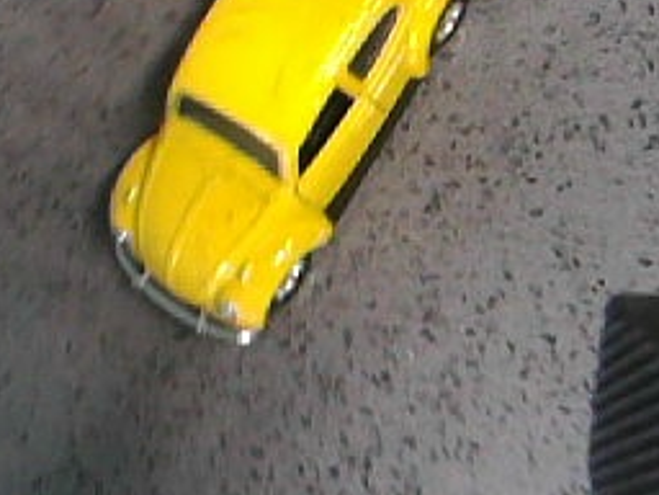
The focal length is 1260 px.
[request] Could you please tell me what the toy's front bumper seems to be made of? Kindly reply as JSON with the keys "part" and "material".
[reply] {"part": "front bumper", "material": "shiny silver metal or chrome-coated plastic"}
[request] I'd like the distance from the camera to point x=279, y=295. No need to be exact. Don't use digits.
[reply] Twenty-nine centimetres
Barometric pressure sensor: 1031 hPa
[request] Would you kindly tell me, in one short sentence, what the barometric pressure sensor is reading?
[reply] The barometric pressure sensor is reading 1031 hPa.
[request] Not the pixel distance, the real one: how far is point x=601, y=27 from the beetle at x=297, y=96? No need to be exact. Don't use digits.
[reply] Seven centimetres
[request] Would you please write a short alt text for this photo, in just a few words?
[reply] Yellow toy car on speckled gray surface
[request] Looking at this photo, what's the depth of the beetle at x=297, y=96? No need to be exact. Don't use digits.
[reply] Twenty-six centimetres
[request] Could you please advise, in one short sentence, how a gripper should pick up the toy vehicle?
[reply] Grip it gently across the sides of its body, and avoid pushing it, as it may roll on its wheels.
